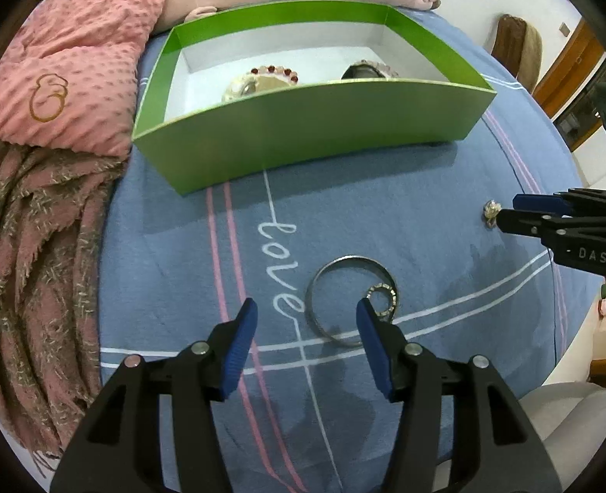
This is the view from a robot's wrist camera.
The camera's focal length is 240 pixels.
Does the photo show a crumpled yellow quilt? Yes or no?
No.
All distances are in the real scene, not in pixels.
Straight-line distance, the spot at pixel [459, 271] to the spot at pixel [278, 332]?
5.6 inches or so.
What distance is the spot at pixel [387, 181] from the camera at?
The depth is 6.9 inches.
Can you see a green box? Yes or no?
Yes.
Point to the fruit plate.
I can't find the fruit plate in this picture.
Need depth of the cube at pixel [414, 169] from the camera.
I don't see a cube.
